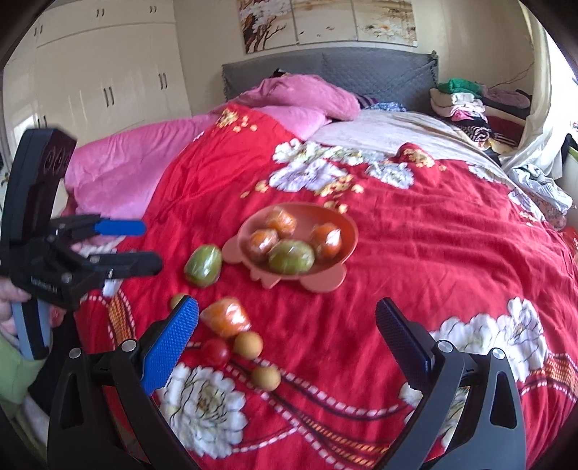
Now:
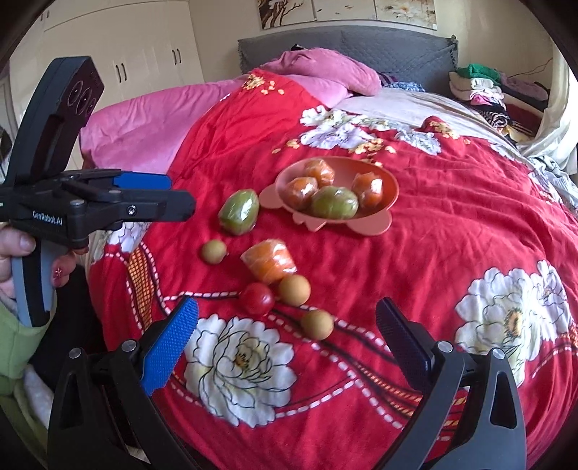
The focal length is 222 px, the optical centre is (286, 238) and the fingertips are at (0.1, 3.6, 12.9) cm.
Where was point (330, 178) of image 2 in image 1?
[291, 228]
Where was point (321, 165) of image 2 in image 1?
[280, 217]
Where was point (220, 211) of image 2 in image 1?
[186, 266]
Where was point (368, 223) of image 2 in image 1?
[320, 279]
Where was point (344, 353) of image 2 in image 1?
[288, 404]
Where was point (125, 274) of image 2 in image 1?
[106, 319]
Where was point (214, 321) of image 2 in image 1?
[181, 368]
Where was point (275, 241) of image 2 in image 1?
[229, 301]
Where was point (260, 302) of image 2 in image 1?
[218, 355]
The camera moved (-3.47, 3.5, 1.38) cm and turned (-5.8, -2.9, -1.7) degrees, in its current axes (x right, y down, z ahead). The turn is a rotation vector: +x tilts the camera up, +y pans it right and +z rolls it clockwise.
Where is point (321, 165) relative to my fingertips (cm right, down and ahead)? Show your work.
In image 1: (280, 217)
Lens distortion: too large to triangulate
Depth by eye ≈ 26.5 cm
Right of the camera ≈ 4.4 cm
Down from the camera ≈ -9.0 cm
Offset = (right, down, depth) − fingertips = (4.4, -9.0, 26.5) − (0.1, 3.6, 12.9) = (4.3, -12.6, 13.6) cm
Would closing now pinch that exact spot? no
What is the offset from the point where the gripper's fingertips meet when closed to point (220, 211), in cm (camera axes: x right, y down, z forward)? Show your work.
In image 1: (186, 266)
Lens distortion: too large to triangulate
Depth by eye ≈ 23.9 cm
Right of the camera ≈ -7.3 cm
Down from the camera ≈ -2.9 cm
Offset = (right, down, depth) − fingertips = (-7.3, -2.9, 23.9) − (0.1, 3.6, 12.9) = (-7.4, -6.5, 11.0) cm
Would closing now pinch that exact spot? no
